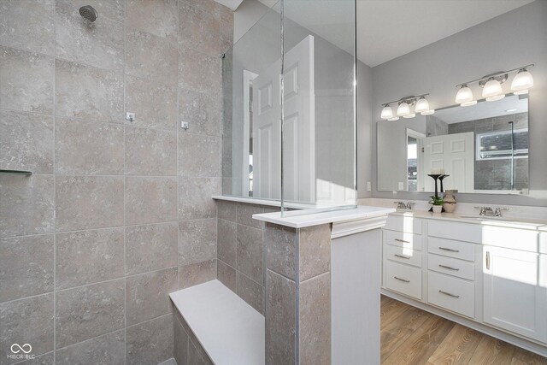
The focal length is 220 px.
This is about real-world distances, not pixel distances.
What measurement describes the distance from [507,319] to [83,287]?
287 cm

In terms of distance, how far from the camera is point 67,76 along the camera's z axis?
1.21 metres

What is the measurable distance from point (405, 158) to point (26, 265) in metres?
3.30

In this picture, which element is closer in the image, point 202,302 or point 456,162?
point 202,302

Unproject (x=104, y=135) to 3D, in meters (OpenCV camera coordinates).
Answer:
(-1.00, -0.28, 1.32)

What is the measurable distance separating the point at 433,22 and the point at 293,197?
2482 millimetres

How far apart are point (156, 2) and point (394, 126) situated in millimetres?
2703

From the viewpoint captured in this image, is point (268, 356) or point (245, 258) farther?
point (245, 258)

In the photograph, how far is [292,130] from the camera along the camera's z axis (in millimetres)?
1023

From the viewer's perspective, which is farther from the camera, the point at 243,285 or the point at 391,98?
the point at 391,98

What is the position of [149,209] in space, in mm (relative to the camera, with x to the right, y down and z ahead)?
(-825, 181, 1474)

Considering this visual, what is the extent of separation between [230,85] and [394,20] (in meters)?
1.79

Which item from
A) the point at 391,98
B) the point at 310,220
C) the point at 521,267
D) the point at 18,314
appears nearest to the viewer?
the point at 310,220

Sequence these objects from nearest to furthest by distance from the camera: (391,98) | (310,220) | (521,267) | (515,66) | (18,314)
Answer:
(310,220) < (18,314) < (521,267) < (515,66) < (391,98)

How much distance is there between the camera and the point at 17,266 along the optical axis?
110 cm

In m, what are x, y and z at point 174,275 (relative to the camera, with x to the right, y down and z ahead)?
(-0.70, 0.66, 1.58)

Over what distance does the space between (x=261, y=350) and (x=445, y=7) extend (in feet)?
9.94

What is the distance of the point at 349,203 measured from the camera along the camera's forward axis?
103 cm

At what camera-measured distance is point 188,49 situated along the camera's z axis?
164 centimetres

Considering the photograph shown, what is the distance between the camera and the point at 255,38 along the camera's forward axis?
1.70 m

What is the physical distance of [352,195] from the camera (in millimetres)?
1061

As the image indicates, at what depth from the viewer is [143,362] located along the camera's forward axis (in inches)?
55.6

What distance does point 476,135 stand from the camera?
2176 mm
